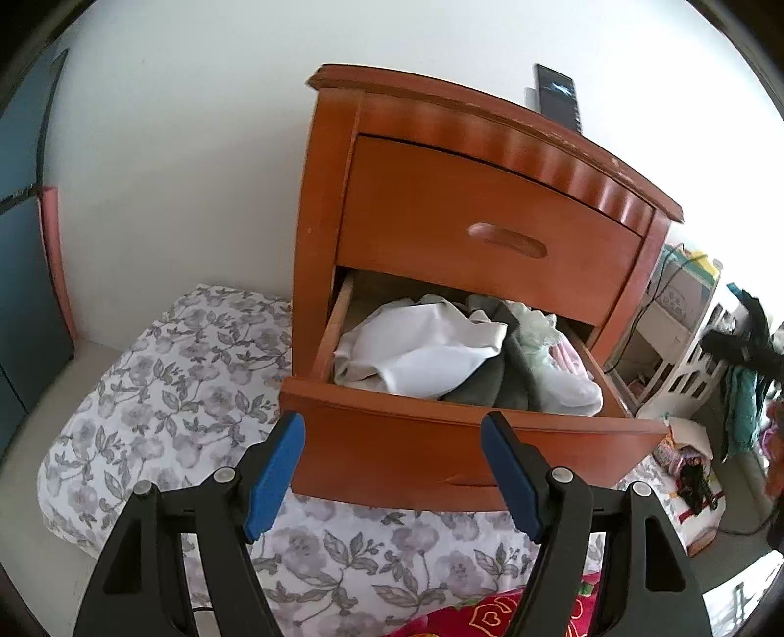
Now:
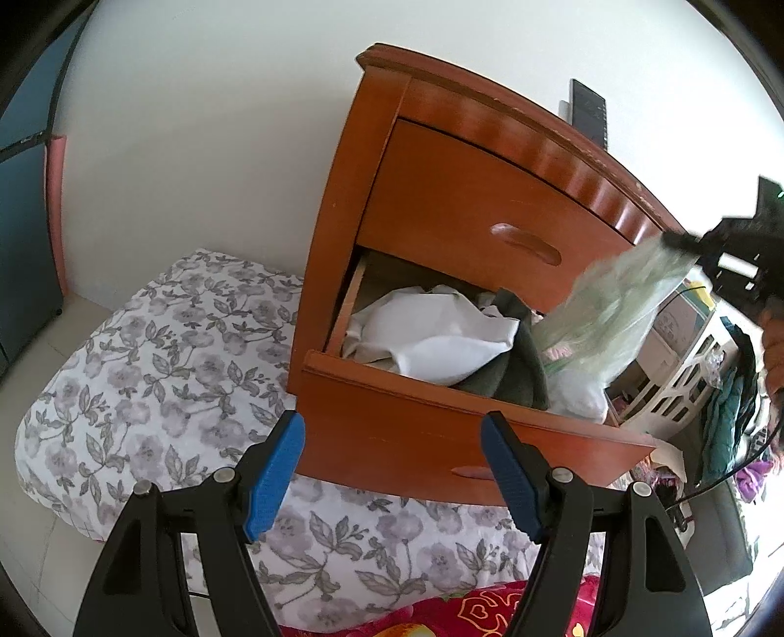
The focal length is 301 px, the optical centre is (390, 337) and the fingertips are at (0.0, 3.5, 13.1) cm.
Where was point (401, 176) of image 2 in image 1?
[369, 191]
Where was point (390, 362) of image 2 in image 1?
[377, 379]
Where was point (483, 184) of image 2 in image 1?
[453, 187]
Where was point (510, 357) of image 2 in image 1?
[504, 361]
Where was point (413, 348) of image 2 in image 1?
[397, 362]
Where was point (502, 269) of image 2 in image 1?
[486, 270]
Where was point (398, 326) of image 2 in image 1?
[382, 342]
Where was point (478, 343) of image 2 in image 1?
[463, 351]
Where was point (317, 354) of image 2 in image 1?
[296, 381]
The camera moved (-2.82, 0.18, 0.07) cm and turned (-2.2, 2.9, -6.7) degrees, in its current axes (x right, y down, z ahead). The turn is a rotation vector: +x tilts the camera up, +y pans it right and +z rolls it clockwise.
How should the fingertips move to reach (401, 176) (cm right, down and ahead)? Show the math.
In image 1: (369, 191)
Lens distortion: large, but it has little effect on this depth
With the camera's turn undone = (369, 191) rotated by (2.2, -2.9, 6.7) degrees = (371, 174)
Shift in x = 371 - 401 = -30 px
Pixels from centre = 371 - 390 = -19 px
Depth = (focal length * move right - pixels from centre * move ahead) / shift = (301 * (-2.82) - (-19) * 0.07) / (-30) = (-848.82 - (-1.33)) / (-30) = -847.49 / (-30) = 28.2 cm
Right of the camera ≈ 1.1 cm
Down from the camera ≈ -16.7 cm
Offset = (right, down, depth) - fingertips = (1.1, -16.7, 28.2) - (0.0, 3.5, 13.1) = (1.1, -20.2, 15.1) cm
Between the fingers? no
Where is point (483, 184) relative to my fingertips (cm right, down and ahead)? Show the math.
In image 1: (453, 187)
Lens distortion: too large to triangulate
Estimated depth ≈ 27.5 cm
Right of the camera ≈ 9.7 cm
Down from the camera ≈ -15.9 cm
Offset = (right, down, depth) - fingertips = (9.7, -15.9, 27.5) - (0.0, 3.5, 13.1) = (9.7, -19.4, 14.4) cm
Between the fingers? no
